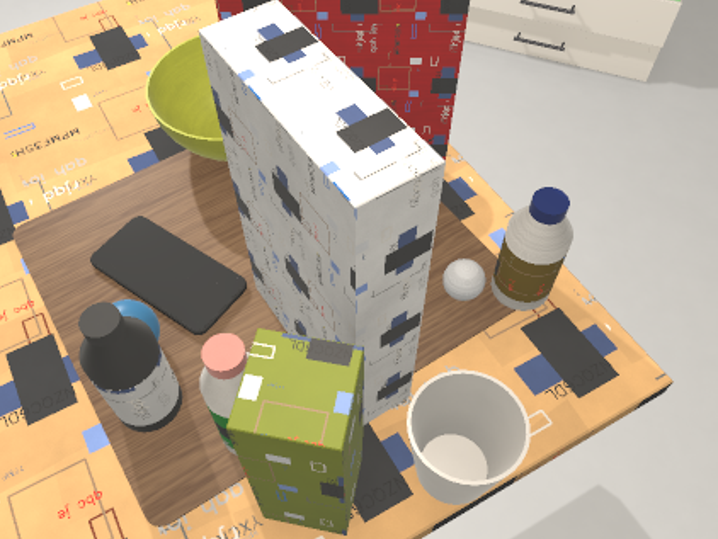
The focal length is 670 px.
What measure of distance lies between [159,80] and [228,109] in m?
0.35

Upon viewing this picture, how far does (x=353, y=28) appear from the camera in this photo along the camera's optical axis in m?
0.49

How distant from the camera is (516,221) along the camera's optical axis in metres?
0.58

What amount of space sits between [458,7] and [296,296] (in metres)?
0.24

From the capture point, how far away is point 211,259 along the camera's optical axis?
0.67m

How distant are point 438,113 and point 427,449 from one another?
28.0cm

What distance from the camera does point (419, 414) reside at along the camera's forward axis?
0.51 metres

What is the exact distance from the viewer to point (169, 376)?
54.7cm

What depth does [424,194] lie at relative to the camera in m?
0.36

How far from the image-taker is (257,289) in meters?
0.66

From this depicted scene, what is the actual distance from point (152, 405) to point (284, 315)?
139 mm

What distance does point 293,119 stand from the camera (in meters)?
0.37

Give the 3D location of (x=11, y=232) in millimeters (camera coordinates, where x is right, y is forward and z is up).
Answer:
(-374, 703, 40)

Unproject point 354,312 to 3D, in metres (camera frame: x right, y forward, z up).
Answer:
(-0.003, 0.417, -0.027)

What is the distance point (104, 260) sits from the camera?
668 millimetres

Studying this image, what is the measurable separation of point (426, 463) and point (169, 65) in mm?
540

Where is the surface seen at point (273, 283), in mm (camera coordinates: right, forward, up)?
(-75, 581, -12)

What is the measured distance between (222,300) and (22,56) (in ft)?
1.64
